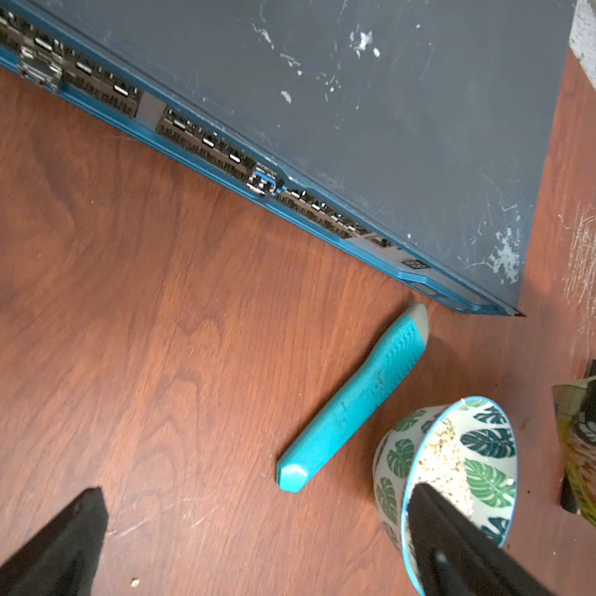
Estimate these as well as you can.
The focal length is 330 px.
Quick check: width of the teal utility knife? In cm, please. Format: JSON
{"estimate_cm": 2.8}
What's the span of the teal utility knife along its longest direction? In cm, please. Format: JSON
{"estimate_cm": 15.4}
